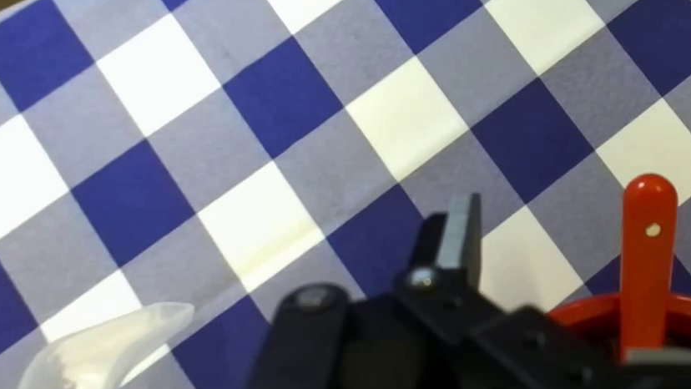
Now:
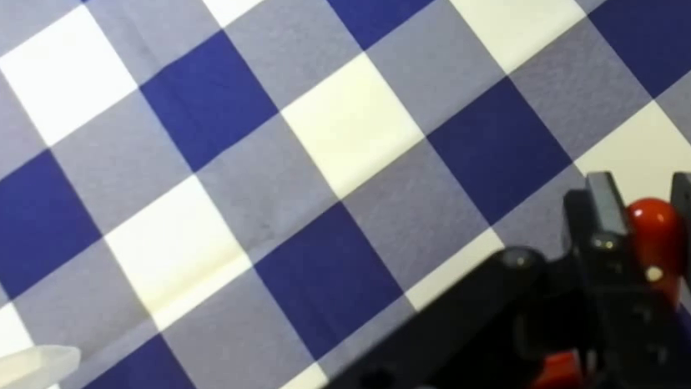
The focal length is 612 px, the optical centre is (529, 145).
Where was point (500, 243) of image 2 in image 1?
[534, 218]
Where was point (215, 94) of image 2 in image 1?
[288, 92]
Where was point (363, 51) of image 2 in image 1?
[414, 55]
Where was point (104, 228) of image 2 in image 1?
[197, 206]
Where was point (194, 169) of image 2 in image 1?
[273, 156]
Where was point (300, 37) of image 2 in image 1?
[360, 42]
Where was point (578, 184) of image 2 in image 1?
[599, 168]
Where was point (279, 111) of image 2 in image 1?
[344, 107]
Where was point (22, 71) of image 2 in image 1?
[120, 72]
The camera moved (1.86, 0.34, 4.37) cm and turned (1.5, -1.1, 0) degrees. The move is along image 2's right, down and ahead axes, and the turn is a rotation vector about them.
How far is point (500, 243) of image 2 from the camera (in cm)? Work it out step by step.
Same point in image 1: (534, 218)
Lens distortion: small
Without the rotation = (534, 218) rotated by (-1.5, 1.1, 0) degrees = (546, 234)
Disparity in x = 546 - 500 = 46 px
Pixels from centre = 546 - 529 = 17 px
Depth = (focal length * move right - pixels from centre * move ahead) / disparity = (612 * 1.86 - 17 * 4.37) / 46 = (1138.32 - 74.29) / 46 = 1064.03 / 46 = 23.1 cm
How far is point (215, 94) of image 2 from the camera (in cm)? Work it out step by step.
Same point in image 1: (288, 92)
Lens distortion: small
Without the rotation = (288, 92) rotated by (-1.5, 1.1, 0) degrees = (302, 108)
Disparity in x = 302 - 215 = 87 px
Pixels from centre = 302 - 529 = -227 px
Depth = (focal length * move right - pixels from centre * move ahead) / disparity = (612 * 1.86 - (-227) * 4.37) / 87 = (1138.32 - (-991.99)) / 87 = 2130.31 / 87 = 24.5 cm
